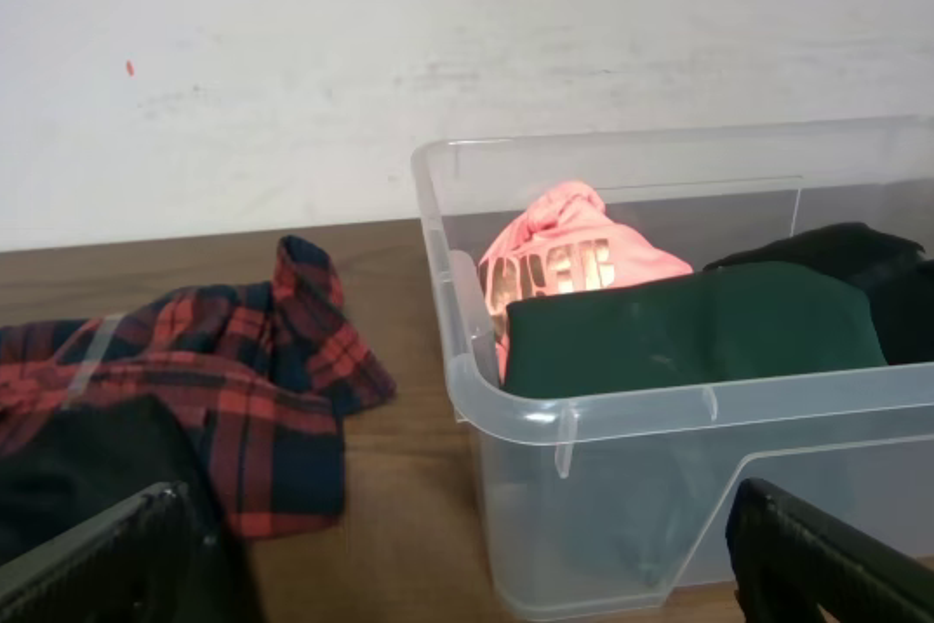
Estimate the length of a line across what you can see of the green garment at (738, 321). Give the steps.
Real size ≈ 17.2 cm
Endpoints: (509, 345), (868, 309)
Size in the image = √((868 - 509)² + (345 - 309)²) = 361 px
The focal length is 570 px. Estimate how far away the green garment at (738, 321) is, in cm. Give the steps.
Depth = focal length · real size / size in the image = 570 · 17.2 / 361 = 27.2 cm
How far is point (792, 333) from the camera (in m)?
0.26
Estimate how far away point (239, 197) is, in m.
0.59
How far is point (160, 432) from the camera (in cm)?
26.4
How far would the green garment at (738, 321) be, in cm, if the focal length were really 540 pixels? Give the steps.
Depth = focal length · real size / size in the image = 540 · 17.2 / 361 = 25.7 cm
